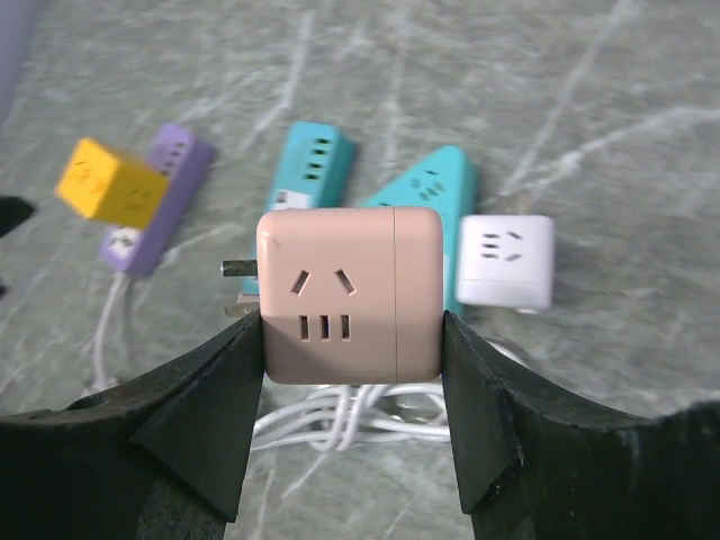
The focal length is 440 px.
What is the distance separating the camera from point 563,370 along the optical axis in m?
0.304

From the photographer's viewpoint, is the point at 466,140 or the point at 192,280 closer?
the point at 466,140

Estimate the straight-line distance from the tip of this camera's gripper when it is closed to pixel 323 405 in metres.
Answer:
0.233

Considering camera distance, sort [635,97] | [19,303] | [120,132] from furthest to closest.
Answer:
1. [19,303]
2. [120,132]
3. [635,97]

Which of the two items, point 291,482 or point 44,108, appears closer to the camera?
point 291,482

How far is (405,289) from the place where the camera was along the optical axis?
0.133 m

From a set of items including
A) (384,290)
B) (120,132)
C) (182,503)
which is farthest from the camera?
(120,132)

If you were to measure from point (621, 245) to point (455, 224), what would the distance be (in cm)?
11.4

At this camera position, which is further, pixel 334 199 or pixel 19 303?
pixel 19 303

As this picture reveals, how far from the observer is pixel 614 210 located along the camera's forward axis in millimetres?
303

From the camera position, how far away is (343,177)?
0.387 m

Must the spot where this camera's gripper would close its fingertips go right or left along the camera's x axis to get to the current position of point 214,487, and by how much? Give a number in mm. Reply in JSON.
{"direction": "left", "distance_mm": 30}

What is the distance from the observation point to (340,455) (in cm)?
35.9

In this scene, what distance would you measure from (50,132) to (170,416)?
2.158 feet

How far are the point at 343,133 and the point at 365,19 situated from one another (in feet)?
0.358

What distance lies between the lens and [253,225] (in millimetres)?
423

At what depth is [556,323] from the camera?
30.9 centimetres

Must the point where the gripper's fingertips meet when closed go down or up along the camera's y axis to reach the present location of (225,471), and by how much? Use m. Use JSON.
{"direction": "down", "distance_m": 0.032}

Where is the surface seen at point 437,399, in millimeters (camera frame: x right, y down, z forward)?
(48, 93, 310)

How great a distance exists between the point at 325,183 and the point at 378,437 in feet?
0.683

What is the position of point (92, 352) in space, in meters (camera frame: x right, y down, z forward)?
(-0.308, 0.095, 0.489)

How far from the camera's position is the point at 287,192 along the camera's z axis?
0.376 metres

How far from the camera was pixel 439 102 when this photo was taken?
0.365 meters

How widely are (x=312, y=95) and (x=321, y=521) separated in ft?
1.228

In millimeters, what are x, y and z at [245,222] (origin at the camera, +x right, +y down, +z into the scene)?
(-118, -44, 427)

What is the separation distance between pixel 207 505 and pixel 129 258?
406mm

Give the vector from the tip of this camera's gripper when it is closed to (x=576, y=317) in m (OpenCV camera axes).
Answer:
(0.149, 0.016, 0.155)
